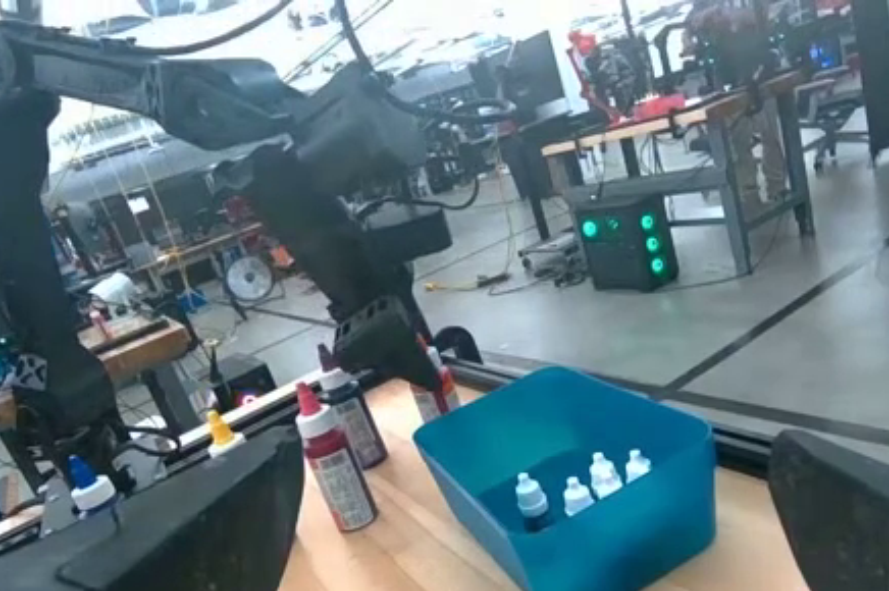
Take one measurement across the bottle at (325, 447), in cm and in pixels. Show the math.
Physical span ≈ 11.6 cm
Opposite edges: (297, 386), (362, 527)
Apparent span = √((362 − 297)² + (527 − 386)²) = 155 px
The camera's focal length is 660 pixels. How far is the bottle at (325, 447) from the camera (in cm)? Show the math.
Depth = focal length × physical span ÷ apparent span = 660 × 11.6 ÷ 155 = 49.4 cm
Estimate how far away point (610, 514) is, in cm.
32.8
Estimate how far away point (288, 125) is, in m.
0.43
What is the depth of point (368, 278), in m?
0.48
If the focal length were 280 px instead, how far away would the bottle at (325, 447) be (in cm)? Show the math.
Depth = focal length × physical span ÷ apparent span = 280 × 11.6 ÷ 155 = 21.0 cm
